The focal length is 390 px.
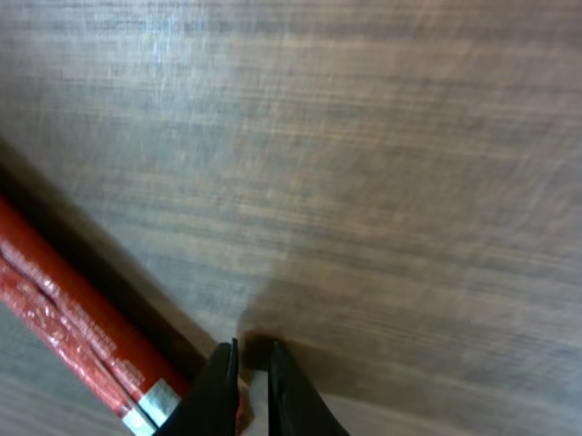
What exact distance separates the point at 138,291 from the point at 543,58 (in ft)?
0.326

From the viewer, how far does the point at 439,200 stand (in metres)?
0.077

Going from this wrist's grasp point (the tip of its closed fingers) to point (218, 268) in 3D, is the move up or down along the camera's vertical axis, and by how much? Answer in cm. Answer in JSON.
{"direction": "up", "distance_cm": 2.3}

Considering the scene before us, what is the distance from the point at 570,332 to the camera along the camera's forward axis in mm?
78

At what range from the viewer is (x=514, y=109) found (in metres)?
0.070

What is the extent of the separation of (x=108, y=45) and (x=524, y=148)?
8.6cm

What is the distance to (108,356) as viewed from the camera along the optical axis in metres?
0.094

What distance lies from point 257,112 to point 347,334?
0.053 metres

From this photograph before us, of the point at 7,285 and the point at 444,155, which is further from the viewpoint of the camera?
the point at 7,285

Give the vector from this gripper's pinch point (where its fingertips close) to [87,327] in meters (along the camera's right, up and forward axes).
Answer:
(-0.042, 0.007, 0.000)

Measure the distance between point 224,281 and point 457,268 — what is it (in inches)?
2.00

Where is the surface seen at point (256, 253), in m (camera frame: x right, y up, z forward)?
(-0.008, -0.008, 0.090)

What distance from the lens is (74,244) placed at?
0.103 m

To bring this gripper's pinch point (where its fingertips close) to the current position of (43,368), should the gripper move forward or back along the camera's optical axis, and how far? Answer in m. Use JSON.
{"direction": "forward", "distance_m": 0.028}

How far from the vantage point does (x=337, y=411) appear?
97 millimetres

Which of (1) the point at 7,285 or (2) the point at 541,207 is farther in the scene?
(1) the point at 7,285

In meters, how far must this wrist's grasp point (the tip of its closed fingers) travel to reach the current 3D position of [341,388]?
0.022

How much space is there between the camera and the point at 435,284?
0.268 feet

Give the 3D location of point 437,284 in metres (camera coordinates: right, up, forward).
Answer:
(0.029, -0.013, 0.082)

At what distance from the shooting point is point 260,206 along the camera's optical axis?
86mm

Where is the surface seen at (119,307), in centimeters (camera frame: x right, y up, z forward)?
(-4.8, -2.5, 10.5)

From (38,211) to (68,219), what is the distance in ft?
0.035

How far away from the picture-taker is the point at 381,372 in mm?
91

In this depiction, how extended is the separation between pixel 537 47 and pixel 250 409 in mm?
101
